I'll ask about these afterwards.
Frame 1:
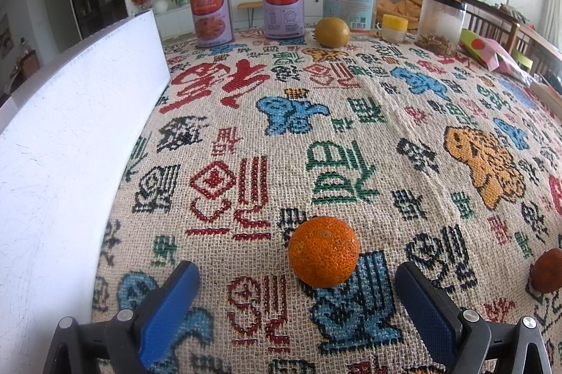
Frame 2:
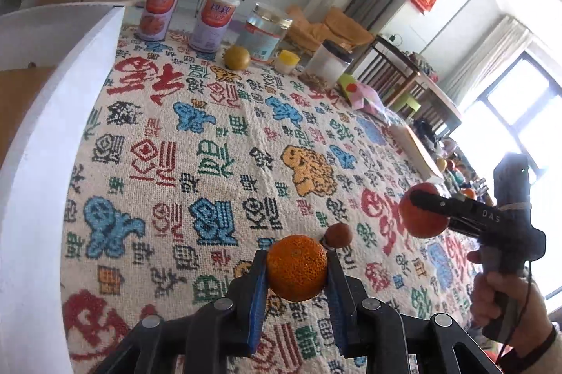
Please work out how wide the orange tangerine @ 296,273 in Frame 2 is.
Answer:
2.9 centimetres.
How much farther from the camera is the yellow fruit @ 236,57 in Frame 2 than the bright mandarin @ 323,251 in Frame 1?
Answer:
29.0 centimetres.
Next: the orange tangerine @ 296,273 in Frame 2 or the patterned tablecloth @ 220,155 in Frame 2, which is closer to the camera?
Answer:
The orange tangerine.
